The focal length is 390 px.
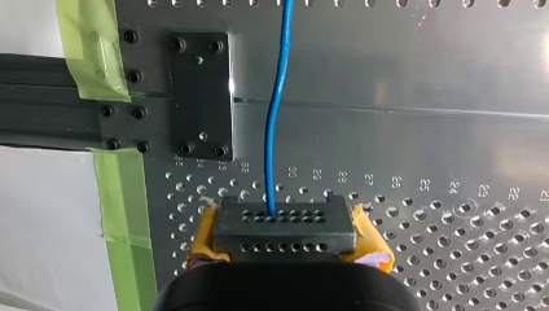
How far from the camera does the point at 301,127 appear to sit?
29.9 centimetres

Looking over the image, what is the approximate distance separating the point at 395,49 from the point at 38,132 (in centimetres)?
33.0

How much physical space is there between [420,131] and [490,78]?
0.054 m

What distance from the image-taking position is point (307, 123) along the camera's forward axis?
0.975 feet

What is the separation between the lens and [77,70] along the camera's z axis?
1.068 ft

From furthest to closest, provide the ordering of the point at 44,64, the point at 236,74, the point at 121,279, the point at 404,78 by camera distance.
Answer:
the point at 121,279
the point at 44,64
the point at 236,74
the point at 404,78

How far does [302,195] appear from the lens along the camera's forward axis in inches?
12.52

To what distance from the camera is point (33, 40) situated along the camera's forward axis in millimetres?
323

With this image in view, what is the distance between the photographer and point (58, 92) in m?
0.352

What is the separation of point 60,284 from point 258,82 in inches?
12.71

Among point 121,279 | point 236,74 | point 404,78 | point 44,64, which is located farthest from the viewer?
point 121,279

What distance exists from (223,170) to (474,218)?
0.651 feet

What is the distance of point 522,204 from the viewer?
0.913 feet

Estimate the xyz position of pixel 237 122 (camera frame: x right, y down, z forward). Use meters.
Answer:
(-0.031, -0.035, 0.311)

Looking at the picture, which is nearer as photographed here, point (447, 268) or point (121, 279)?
point (447, 268)

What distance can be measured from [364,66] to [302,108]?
53 millimetres

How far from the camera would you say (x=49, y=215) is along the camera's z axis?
39.7 cm

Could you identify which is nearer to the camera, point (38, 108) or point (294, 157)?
point (294, 157)

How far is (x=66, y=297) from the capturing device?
1.416ft

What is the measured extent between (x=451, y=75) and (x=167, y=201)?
0.251 metres

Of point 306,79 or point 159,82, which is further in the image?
point 159,82

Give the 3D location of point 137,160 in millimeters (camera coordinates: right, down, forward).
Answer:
(-122, -6, 346)

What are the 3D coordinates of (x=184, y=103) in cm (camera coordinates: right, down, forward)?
(-7.3, -5.1, 31.2)
